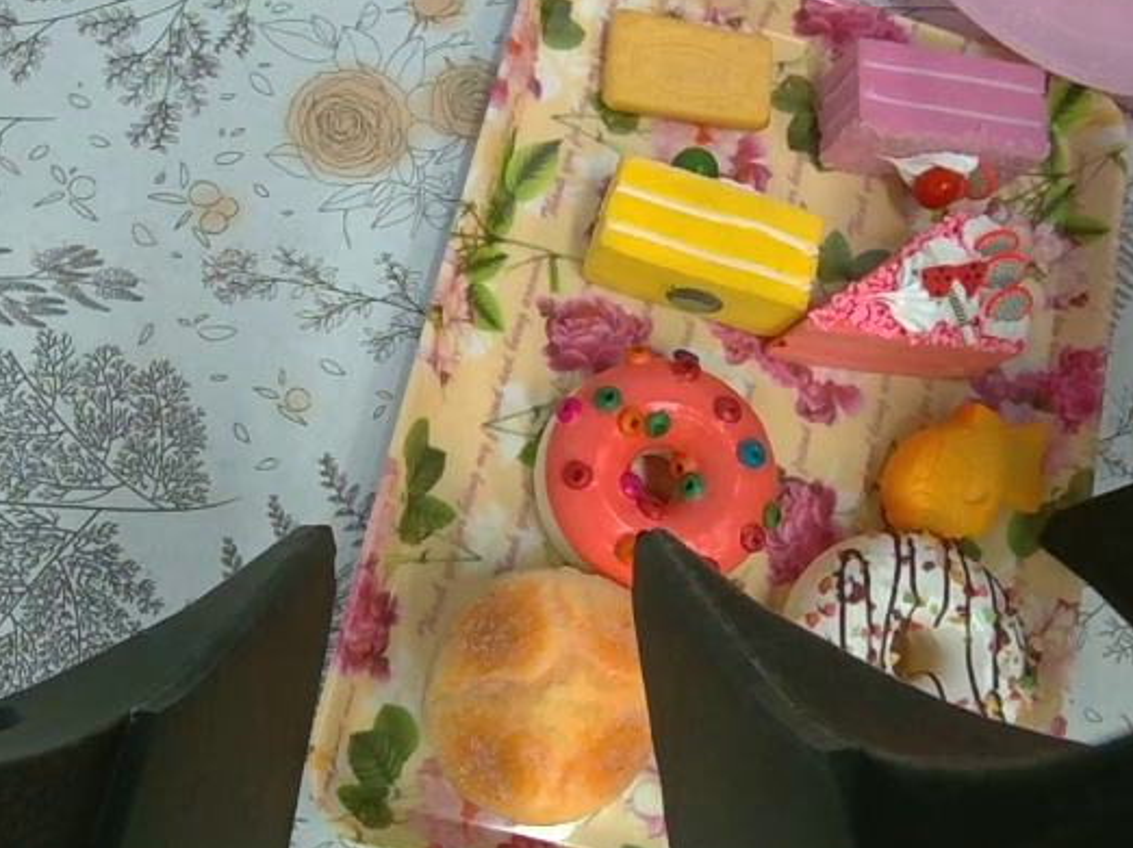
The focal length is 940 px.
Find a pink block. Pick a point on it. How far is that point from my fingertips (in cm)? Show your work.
Where the fingertips would meet: at (485, 551), depth ~ 14.9 cm
Pink block: at (912, 98), depth ~ 29.1 cm
Forward = object depth - fingertip depth = 29.1 - 14.9 = 14.2 cm
Right of the fingertips ~ 13.2 cm
Down from the fingertips ~ -12.4 cm
Straight-line distance = sqrt(forward**2 + right**2 + down**2) = sqrt(14.2**2 + 13.2**2 + (-12.4)**2) = 23.0 cm
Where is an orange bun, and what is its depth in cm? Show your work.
Pixel: (537, 703)
Opposite edges: (515, 573), (551, 822)
Apparent size = sqrt((551 - 515)**2 + (822 - 573)**2) = 252 px
Real size ~ 6.3 cm
Distance = focal length * real size / apparent size = 940 * 6.3 / 252 = 23.5 cm
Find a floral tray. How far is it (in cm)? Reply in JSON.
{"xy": [524, 330], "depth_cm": 28.9}
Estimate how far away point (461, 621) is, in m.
0.243
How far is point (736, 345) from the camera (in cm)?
29.5
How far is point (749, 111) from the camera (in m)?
0.303
